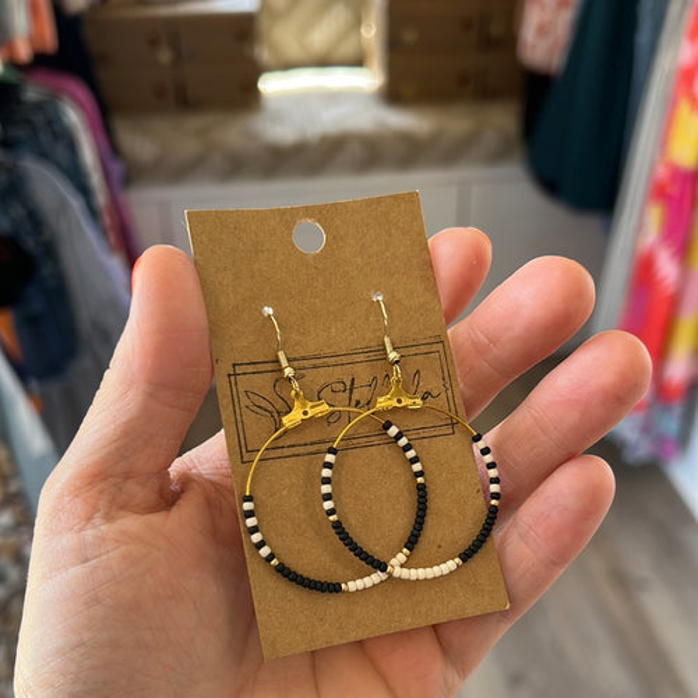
Could you estimate how far the beaded hoop earring located at 392,430 is from the camera? Round it. Spell it out.
Twenty-three centimetres

Can you estimate how far the spot at pixel 578,391 is from the beaded hoop earring located at 392,430? Round it. Spell it out.
Four centimetres

Where along the depth axis is the brown cardboard tag, counting from the camera? Round it. Spell it out.
Twenty-three centimetres

Tell me how far into the scene the spot at pixel 430,440 sits, measured from the camera. Round it. Spell it out.
Twenty-four centimetres

